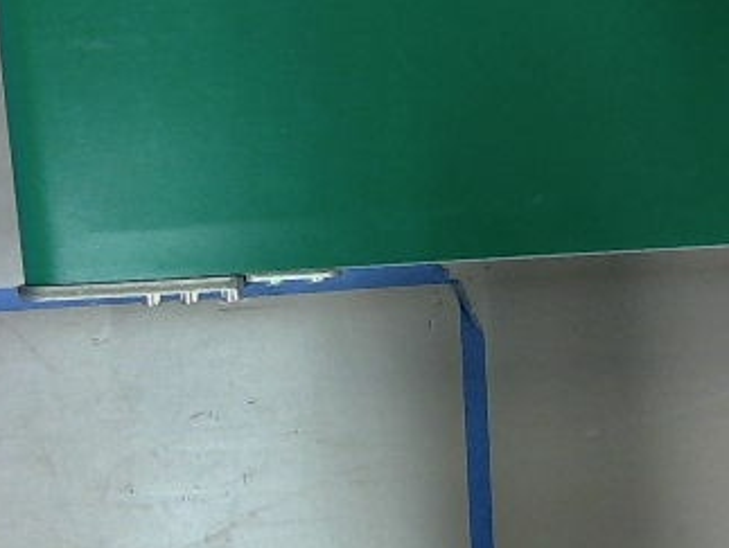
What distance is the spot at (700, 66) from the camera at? Approximately 36.7 cm.
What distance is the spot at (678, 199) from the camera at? Approximately 37.0 cm.
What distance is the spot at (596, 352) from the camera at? Approximately 44.5 cm.
